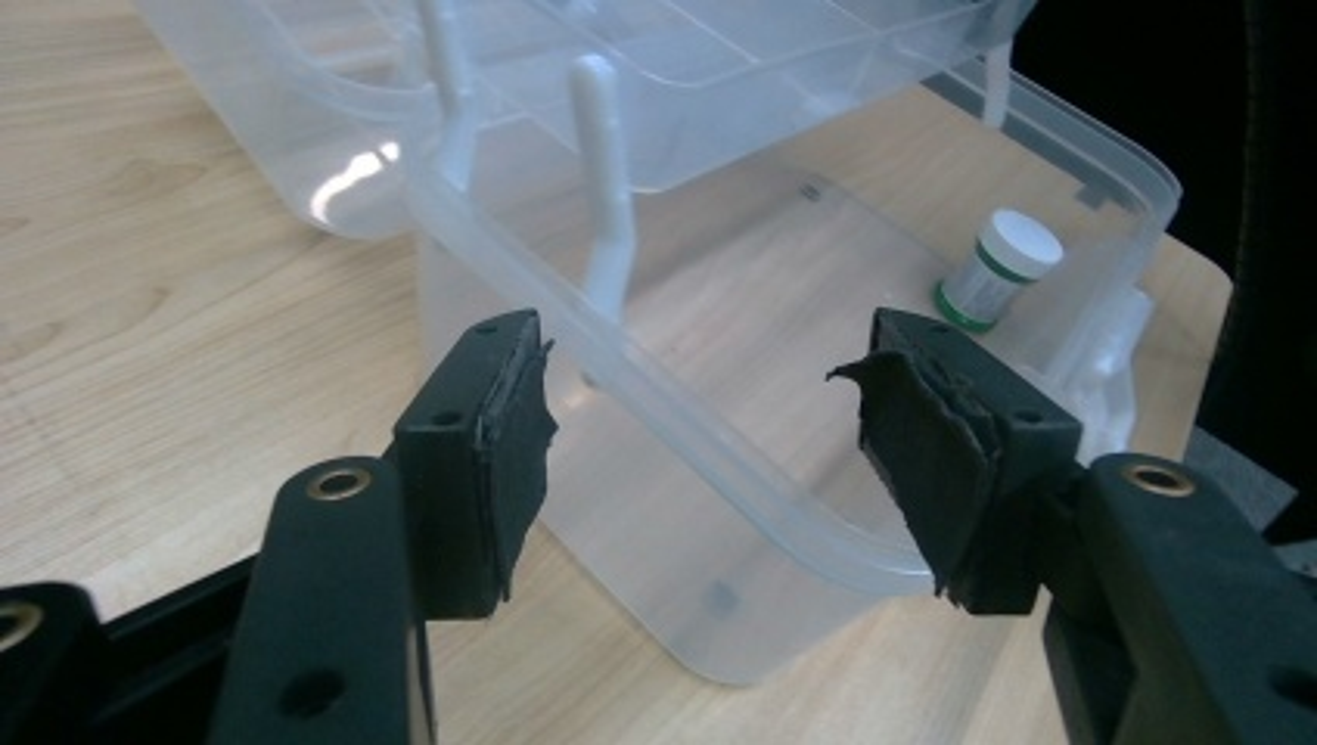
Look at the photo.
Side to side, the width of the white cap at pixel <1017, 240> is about 3.8 cm.
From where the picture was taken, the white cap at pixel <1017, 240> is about 33.8 cm away.
